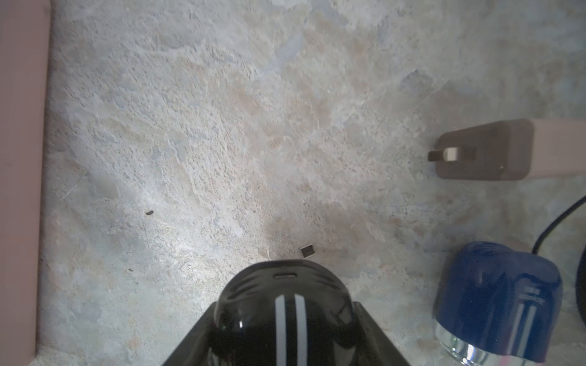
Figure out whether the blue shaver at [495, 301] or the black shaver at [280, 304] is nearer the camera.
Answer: The black shaver.
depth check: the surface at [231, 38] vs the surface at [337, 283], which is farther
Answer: The surface at [231, 38].
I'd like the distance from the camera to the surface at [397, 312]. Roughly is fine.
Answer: About 147 mm.
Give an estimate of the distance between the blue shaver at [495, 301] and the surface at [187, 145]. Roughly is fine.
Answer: About 199 mm.
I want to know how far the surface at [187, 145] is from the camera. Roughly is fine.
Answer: About 134 mm.
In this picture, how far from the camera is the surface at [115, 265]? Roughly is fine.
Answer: About 141 mm.
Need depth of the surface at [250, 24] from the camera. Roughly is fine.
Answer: About 126 mm.
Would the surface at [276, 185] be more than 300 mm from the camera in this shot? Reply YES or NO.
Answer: NO.
